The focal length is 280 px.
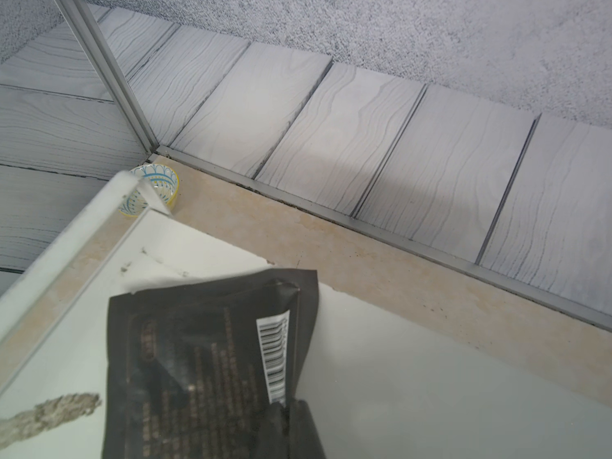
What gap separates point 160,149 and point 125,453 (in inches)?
23.07

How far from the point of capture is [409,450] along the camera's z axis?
0.091m

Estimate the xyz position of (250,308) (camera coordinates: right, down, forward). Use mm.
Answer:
(-23, 30, 110)

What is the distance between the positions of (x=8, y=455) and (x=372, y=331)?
137 millimetres

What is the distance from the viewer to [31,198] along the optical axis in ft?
1.422

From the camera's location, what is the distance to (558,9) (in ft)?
0.940

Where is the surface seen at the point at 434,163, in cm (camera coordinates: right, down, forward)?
(17.4, -8.2, 39.6)

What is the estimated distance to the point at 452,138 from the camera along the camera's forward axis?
38.0cm

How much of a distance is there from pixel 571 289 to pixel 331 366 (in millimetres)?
524

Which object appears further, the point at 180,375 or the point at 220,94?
the point at 220,94

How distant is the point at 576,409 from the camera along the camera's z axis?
0.100 meters

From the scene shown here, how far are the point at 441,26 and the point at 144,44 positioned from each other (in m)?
0.449

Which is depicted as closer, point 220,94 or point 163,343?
point 163,343

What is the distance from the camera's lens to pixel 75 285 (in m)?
0.108

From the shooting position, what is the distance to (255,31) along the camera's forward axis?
0.397 metres

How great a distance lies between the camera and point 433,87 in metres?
0.384

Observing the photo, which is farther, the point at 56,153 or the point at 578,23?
the point at 56,153
